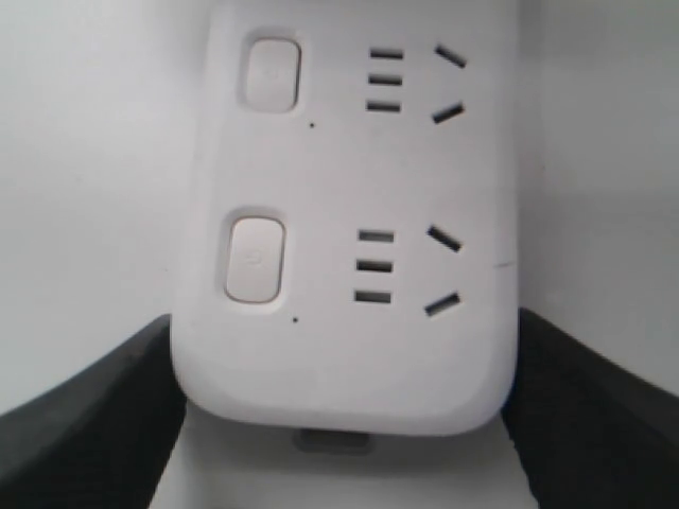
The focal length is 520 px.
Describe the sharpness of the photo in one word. Soft
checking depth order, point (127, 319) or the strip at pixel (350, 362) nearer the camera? strip at pixel (350, 362)
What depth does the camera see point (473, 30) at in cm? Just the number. 11.5
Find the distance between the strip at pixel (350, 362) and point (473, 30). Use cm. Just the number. 7.6
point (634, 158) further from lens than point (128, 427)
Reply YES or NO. YES
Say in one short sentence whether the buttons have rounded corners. Yes, the buttons have rounded corners.
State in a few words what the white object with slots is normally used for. Supplying power to plugged-in devices
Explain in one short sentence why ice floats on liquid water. Ice floats because it is less dense than liquid water.
